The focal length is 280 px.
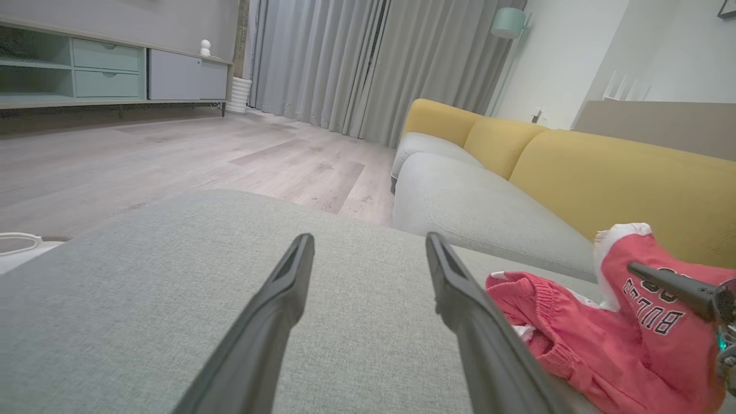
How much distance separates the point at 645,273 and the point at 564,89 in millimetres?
2129

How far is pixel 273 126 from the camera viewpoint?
9.531ft

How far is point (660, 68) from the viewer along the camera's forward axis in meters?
1.44

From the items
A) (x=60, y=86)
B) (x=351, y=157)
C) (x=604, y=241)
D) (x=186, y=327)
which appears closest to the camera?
(x=186, y=327)

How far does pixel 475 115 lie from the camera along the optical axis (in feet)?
8.76

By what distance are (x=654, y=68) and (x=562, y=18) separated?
101.3 centimetres

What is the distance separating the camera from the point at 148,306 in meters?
0.22

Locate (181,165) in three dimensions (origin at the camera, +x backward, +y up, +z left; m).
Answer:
(-1.413, 0.278, 0.943)

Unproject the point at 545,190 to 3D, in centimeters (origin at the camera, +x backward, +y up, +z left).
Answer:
(-124.0, 13.3, -79.6)

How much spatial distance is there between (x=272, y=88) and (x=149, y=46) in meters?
1.97

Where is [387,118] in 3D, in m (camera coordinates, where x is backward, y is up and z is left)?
(-3.552, 1.286, -0.257)

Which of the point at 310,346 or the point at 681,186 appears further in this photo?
the point at 681,186

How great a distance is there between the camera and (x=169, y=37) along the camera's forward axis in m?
2.15

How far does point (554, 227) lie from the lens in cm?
79.6

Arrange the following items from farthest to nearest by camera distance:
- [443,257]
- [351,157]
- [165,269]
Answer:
[351,157] > [165,269] > [443,257]

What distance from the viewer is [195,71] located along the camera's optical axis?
2.10 meters

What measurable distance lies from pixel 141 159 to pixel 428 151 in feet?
5.01

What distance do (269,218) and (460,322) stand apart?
0.36 m

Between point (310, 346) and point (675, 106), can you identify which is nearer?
point (310, 346)

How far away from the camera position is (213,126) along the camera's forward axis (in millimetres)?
2277

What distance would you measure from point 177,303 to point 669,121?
1.66m

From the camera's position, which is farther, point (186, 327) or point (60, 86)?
point (60, 86)

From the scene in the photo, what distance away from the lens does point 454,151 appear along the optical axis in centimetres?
203.6
